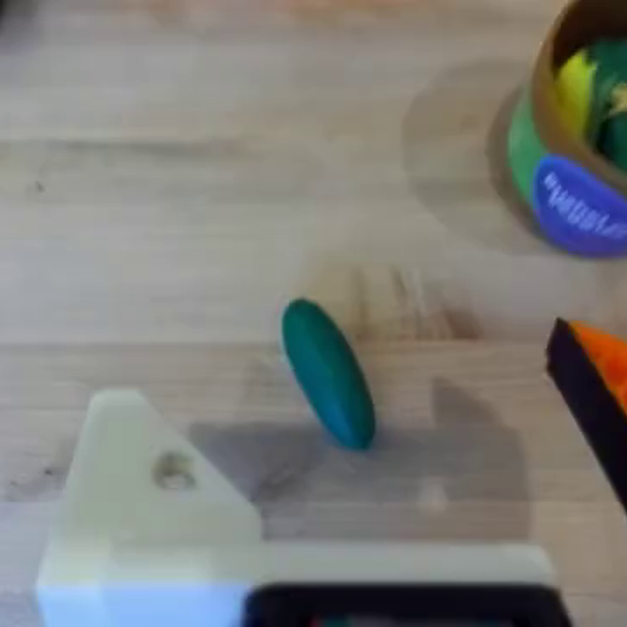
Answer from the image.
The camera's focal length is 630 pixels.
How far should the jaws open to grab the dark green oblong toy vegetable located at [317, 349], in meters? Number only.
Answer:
0.033
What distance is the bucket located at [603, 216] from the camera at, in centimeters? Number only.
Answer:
32.5
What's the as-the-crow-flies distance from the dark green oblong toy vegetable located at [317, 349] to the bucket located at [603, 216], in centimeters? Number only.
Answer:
16.1
